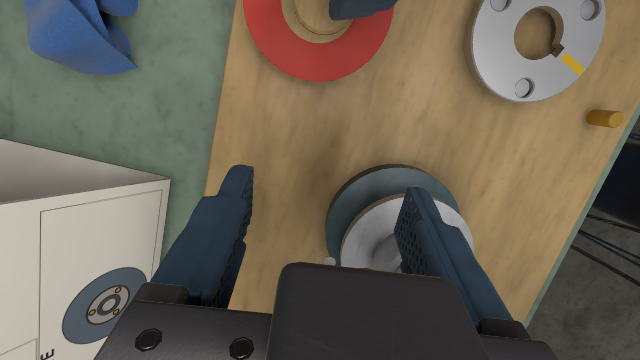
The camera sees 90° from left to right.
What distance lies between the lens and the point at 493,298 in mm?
96

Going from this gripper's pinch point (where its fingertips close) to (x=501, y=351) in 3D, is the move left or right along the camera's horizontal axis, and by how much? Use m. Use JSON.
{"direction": "right", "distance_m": 0.036}

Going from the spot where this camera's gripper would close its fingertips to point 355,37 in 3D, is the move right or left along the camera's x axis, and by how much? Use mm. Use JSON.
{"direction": "right", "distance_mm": 21}

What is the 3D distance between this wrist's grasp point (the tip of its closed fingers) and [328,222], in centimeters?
12.1

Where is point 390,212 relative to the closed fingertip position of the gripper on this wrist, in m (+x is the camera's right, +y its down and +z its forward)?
(0.047, 0.013, 0.071)

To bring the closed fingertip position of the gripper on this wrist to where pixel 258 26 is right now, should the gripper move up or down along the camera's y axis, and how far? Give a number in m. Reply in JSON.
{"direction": "up", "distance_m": 0.117}

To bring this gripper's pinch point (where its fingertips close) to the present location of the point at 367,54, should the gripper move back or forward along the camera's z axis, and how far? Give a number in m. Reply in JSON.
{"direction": "forward", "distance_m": 0.072}

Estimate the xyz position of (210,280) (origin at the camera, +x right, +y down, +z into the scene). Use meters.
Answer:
(-0.030, 0.028, 0.089)

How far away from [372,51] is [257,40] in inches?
3.22

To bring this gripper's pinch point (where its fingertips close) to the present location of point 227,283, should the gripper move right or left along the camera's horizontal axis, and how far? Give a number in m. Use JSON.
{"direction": "left", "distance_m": 0.037}

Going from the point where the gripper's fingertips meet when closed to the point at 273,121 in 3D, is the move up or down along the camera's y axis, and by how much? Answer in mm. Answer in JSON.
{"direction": "up", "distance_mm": 58}

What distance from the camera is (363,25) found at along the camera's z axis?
0.735ft

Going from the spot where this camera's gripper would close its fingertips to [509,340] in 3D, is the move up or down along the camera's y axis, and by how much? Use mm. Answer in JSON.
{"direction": "down", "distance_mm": 27}

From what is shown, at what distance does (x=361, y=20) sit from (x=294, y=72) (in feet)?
0.192

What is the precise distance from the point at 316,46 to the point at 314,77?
0.021 m

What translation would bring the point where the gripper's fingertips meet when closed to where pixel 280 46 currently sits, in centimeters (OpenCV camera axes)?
(-3.2, -10.5, 6.8)

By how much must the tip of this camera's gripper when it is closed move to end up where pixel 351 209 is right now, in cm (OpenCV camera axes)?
(2.3, 1.5, 11.1)

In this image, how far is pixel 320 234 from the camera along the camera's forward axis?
295mm

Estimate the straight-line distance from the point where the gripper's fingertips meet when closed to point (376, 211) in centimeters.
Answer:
8.0

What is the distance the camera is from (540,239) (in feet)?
0.993
